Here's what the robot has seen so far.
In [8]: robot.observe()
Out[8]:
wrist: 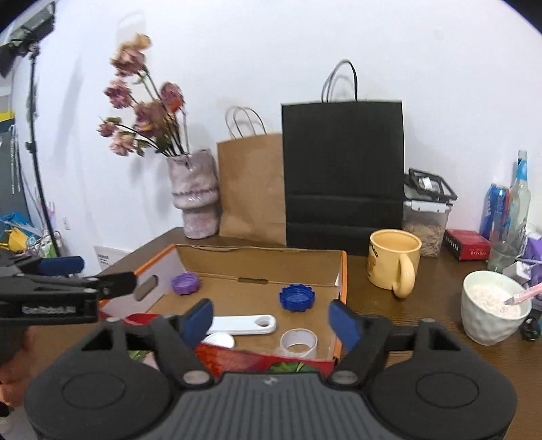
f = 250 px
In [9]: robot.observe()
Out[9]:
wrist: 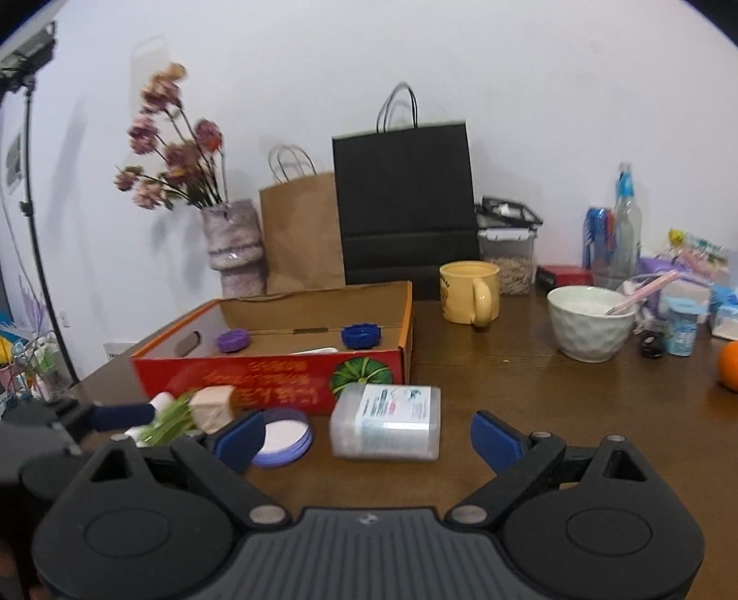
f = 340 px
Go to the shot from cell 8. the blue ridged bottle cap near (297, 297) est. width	2.1 inches
